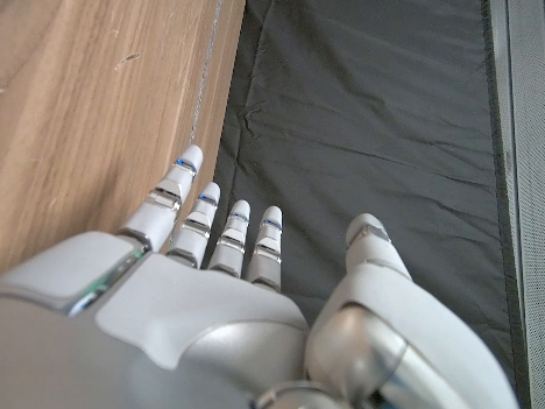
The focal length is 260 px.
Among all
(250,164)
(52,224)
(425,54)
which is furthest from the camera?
(425,54)

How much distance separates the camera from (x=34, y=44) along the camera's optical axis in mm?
100

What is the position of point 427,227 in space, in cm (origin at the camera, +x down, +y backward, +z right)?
(5.8, -72.8, 40.2)

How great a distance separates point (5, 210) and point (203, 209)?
8.5 centimetres

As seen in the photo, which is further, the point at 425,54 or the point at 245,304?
the point at 425,54

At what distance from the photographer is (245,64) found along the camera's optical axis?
74.6 centimetres

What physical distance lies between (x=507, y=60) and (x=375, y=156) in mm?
1653

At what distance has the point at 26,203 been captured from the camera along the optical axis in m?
0.105

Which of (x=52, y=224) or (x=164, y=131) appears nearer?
(x=52, y=224)

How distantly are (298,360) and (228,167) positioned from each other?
2.020ft

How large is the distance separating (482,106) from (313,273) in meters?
0.740

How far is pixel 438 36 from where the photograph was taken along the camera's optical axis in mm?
929

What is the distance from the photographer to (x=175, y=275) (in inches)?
2.68

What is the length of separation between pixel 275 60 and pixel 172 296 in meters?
0.819

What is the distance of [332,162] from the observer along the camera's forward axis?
28.36 inches

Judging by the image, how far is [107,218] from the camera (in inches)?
6.81

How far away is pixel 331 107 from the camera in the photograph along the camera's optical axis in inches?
30.22

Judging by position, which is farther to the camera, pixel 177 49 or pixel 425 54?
pixel 425 54

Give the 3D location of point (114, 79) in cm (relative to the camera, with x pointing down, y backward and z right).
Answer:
(-7.5, -16.1, -10.4)

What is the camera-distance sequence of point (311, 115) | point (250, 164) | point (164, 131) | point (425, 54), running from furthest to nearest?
point (425, 54), point (311, 115), point (250, 164), point (164, 131)

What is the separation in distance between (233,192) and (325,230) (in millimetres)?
246

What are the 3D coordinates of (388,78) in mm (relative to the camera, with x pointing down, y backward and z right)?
(-351, -838, 344)

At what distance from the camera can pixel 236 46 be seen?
714 millimetres
